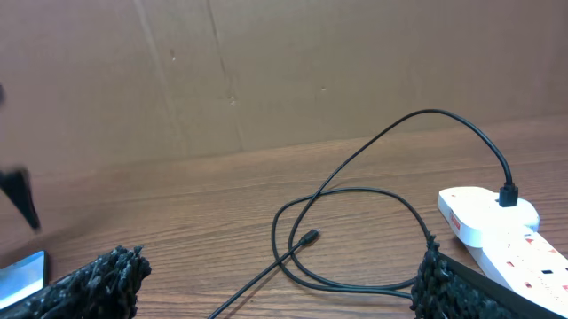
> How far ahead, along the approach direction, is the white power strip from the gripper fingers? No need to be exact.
122 mm
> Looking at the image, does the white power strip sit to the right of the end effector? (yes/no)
yes
